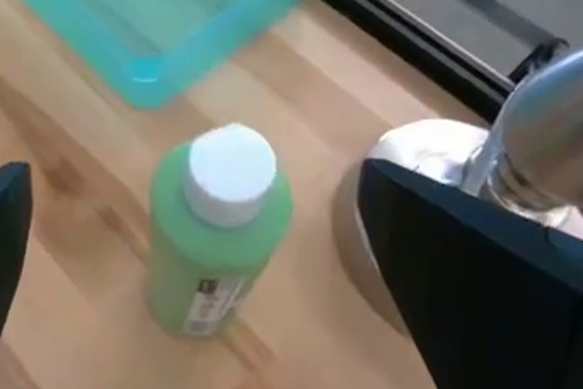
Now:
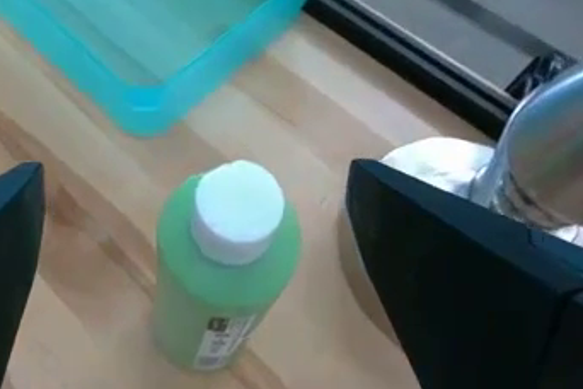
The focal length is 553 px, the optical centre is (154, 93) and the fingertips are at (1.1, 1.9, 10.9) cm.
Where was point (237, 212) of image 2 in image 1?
[229, 172]
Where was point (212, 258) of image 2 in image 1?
[204, 219]
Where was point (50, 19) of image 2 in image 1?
out of view
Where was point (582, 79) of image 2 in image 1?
[581, 58]
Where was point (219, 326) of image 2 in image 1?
[208, 288]
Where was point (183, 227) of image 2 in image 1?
[176, 188]
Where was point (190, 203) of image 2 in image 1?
[183, 164]
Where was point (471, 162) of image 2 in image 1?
[467, 144]
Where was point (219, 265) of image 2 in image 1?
[210, 226]
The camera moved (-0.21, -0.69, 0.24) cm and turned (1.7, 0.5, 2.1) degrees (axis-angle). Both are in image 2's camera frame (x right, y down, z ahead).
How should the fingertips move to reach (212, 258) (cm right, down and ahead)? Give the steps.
In image 1: (204, 219)
Lens distortion: small
With the camera's turn undone = (204, 219) rotated by (-1.7, -0.5, -2.1) degrees = (204, 234)
Shift in y = 234 - 258 = -24 px
Pixels from centre = 234 - 93 = 141 px
Depth = (focal length * move down - pixels from centre * move ahead) / shift = (553 * (-0.69) - 141 * 0.24) / (-24) = (-381.57 - 33.84) / (-24) = -415.41 / (-24) = 17.3 cm
Right of the camera = (x - centre x) * depth / focal length = (212 - 154) * 17.3 / 553 = 1.8 cm
Down from the camera = (y - centre y) * depth / focal length = (258 - 93) * 17.3 / 553 = 5.2 cm
Offset = (right, down, depth) - fingertips = (1.8, 5.2, 17.3) - (1.1, 1.9, 10.9) = (0.7, 3.3, 6.4) cm
If I closed now, would that point be between the fingertips? no
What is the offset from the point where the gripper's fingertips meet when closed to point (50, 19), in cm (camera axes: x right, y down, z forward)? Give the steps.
In image 1: out of view, so can't triangulate
Estimated depth ~ 34.1 cm
Right of the camera = (x - centre x) * depth / focal length = (50 - 154) * 34.1 / 553 = -6.4 cm
Down from the camera = (y - centre y) * depth / focal length = (19 - 93) * 34.1 / 553 = -4.6 cm
Offset = (right, down, depth) - fingertips = (-6.4, -4.6, 34.1) - (1.1, 1.9, 10.9) = (-7.5, -6.5, 23.2) cm
If I closed now, would that point be between the fingertips? no
